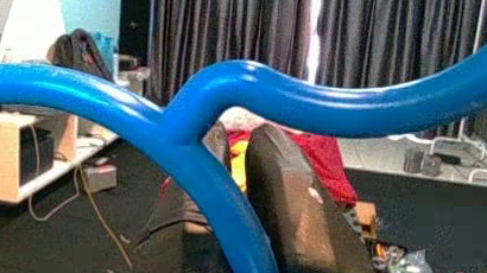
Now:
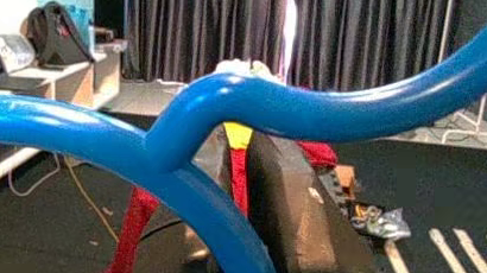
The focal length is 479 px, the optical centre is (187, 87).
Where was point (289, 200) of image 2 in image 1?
on the gripper
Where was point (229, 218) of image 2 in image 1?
on the gripper
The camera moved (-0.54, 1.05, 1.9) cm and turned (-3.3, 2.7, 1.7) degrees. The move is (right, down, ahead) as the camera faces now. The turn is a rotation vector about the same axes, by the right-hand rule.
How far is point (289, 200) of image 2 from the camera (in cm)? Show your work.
Same point in image 1: it moves with the camera, so can't triangulate
Estimated depth: about 7.0 cm
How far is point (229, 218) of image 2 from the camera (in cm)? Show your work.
Same point in image 1: it moves with the camera, so can't triangulate
Estimated depth: about 6.3 cm
